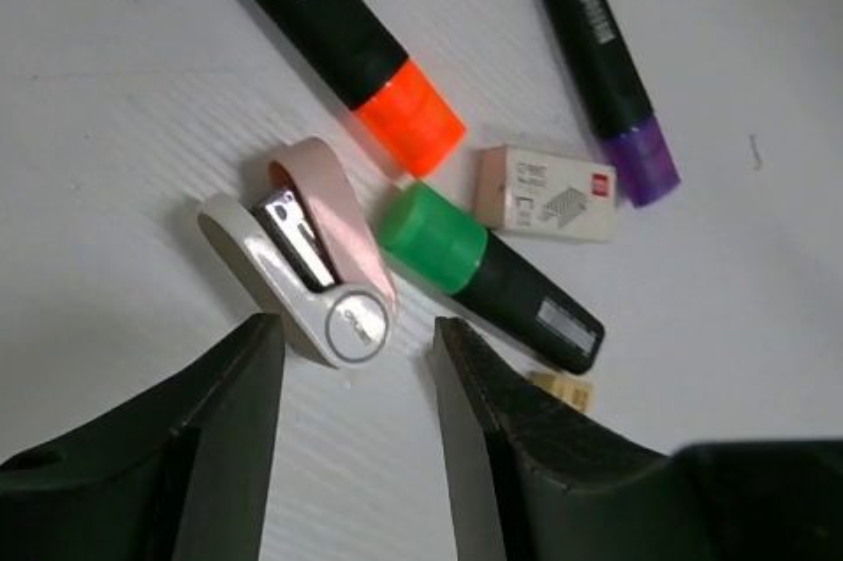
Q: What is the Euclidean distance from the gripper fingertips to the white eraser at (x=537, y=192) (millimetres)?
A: 121 mm
